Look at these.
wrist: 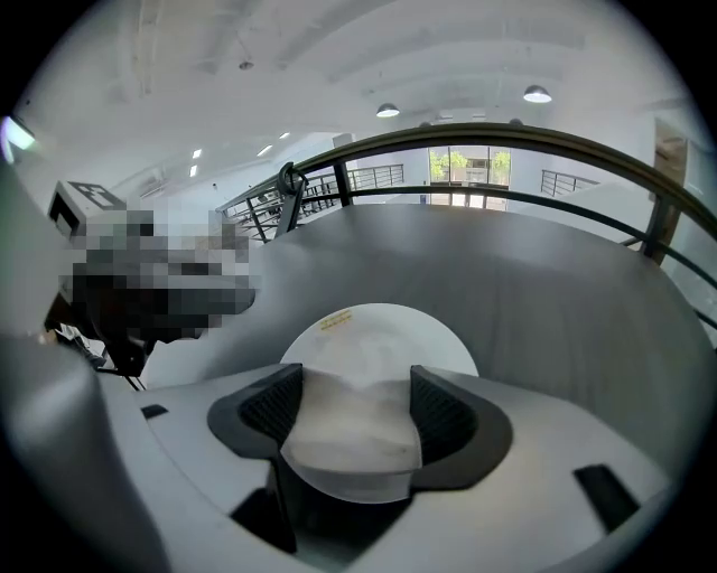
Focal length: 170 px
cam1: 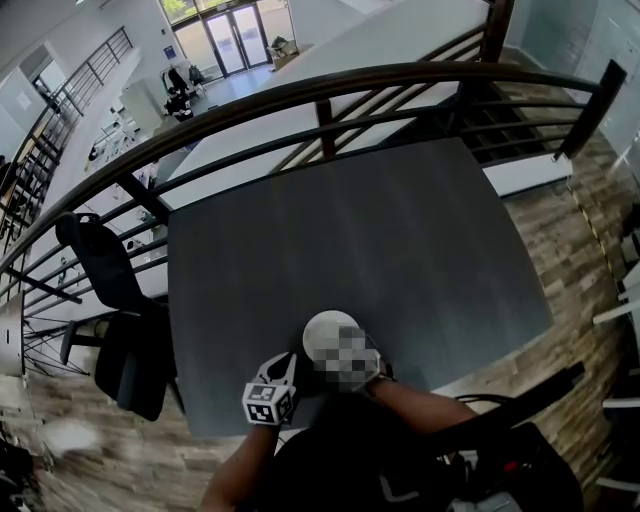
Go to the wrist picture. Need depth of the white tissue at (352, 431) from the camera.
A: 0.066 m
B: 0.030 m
A
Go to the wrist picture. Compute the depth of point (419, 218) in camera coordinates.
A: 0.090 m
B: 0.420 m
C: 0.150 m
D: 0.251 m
B
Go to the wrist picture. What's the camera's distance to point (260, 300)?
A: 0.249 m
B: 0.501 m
A
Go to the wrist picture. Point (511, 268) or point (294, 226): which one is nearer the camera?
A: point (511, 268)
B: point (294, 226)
A
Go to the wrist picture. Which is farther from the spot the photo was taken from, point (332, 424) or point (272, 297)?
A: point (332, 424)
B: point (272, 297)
B
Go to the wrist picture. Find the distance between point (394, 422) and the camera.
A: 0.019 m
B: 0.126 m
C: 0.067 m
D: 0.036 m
C
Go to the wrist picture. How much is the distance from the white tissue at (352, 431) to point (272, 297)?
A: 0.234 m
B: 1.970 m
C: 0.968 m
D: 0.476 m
A
